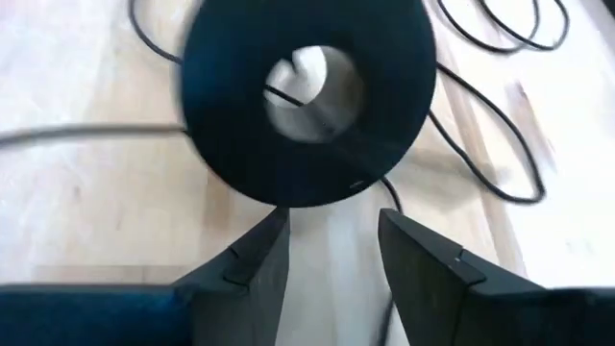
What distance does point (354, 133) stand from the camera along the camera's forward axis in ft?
0.29

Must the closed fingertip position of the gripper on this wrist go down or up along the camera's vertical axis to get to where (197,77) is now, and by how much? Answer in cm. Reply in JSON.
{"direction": "up", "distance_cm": 4.0}

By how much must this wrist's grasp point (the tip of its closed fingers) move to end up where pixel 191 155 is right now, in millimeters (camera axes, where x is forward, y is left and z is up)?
(3, 52, 24)

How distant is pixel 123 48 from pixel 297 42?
3.52 inches

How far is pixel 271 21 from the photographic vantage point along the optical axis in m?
0.07

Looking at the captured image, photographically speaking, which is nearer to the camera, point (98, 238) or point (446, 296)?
point (446, 296)

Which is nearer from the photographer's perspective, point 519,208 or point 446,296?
point 446,296

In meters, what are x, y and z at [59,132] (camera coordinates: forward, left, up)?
(0.103, 0.084, 0.013)

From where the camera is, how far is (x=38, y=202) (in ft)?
0.30

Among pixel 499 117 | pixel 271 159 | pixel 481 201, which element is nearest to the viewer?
pixel 271 159

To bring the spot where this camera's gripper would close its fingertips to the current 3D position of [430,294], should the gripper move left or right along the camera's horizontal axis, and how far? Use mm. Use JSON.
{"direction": "right", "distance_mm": 18}

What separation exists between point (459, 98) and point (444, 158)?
1.69 inches

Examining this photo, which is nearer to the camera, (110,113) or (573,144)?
(110,113)

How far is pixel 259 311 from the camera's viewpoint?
0.06 meters

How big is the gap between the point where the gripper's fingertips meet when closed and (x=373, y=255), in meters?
0.02

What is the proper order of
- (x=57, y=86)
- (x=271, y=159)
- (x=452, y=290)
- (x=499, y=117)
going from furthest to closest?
1. (x=499, y=117)
2. (x=57, y=86)
3. (x=271, y=159)
4. (x=452, y=290)

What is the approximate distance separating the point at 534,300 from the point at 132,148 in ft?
0.38

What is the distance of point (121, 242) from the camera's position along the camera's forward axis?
9.3 cm

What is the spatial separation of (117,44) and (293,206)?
0.10m

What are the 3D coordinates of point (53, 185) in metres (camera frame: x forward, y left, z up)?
(0.096, 0.079, -0.005)

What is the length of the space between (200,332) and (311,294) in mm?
70

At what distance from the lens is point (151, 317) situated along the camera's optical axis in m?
0.03

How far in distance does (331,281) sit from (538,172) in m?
0.12

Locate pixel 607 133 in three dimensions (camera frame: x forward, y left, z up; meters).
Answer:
(0.184, -0.181, 0.022)

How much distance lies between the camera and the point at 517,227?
0.14 meters

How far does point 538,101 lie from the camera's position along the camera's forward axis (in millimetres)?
180

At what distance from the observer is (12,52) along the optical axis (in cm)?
11.1
